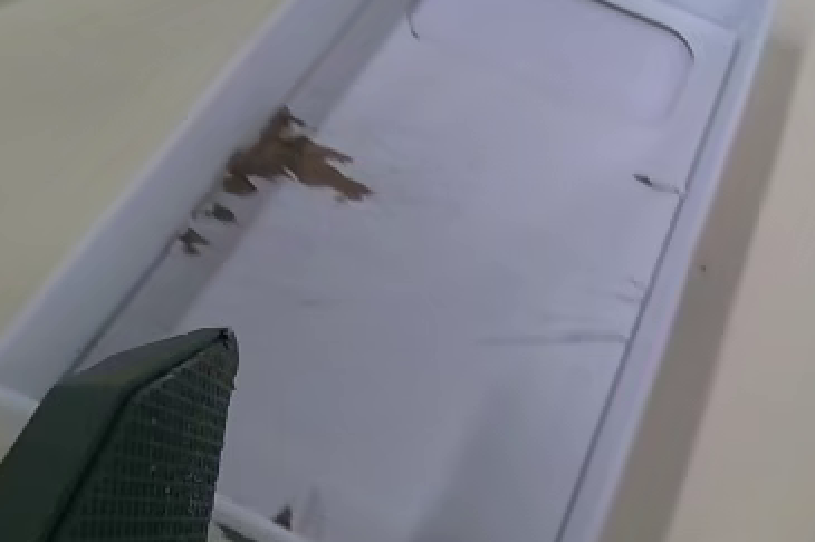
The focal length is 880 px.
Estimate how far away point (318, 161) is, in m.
0.20
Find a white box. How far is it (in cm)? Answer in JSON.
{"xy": [525, 52], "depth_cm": 23.3}
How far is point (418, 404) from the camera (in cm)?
17.2
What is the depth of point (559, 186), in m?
0.21
